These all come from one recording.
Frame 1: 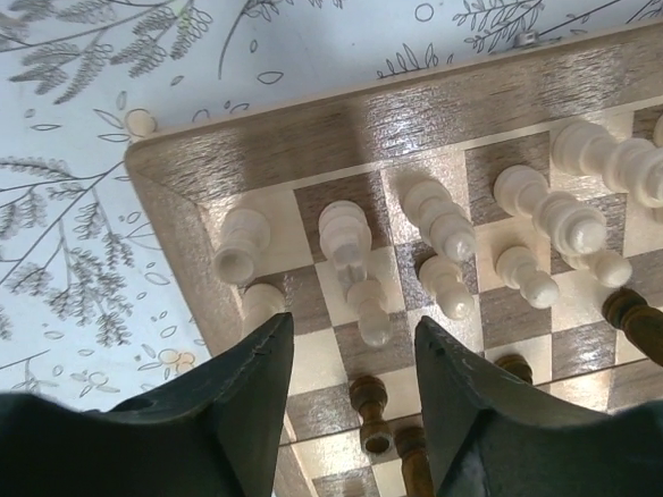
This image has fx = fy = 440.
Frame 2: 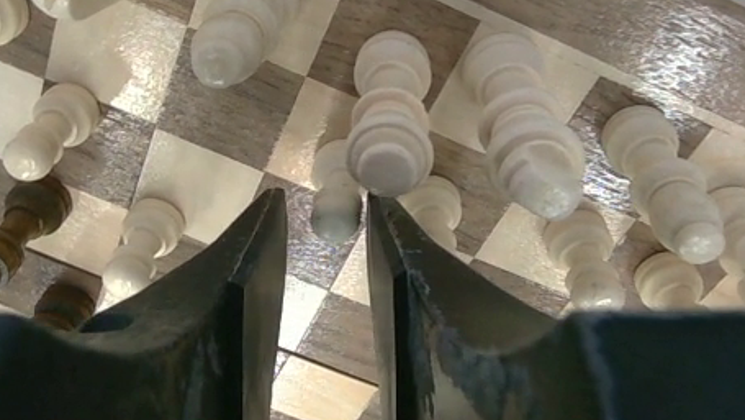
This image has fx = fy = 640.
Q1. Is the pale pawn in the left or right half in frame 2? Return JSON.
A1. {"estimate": "left"}

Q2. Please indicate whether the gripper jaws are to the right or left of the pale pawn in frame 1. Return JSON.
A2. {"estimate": "left"}

